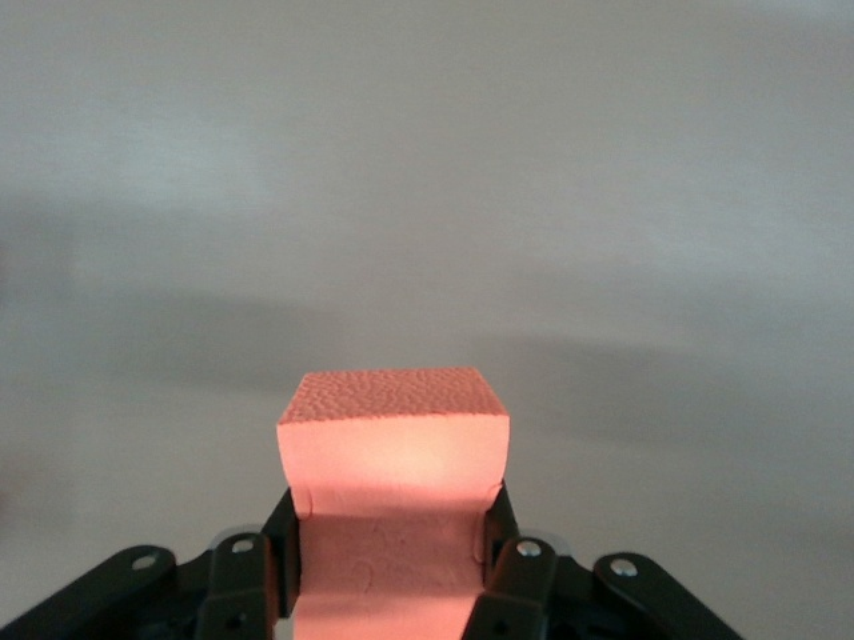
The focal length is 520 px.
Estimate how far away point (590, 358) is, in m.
0.381
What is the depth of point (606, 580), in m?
0.104
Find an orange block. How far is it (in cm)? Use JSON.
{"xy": [395, 454], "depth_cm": 13.3}
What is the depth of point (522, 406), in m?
0.388
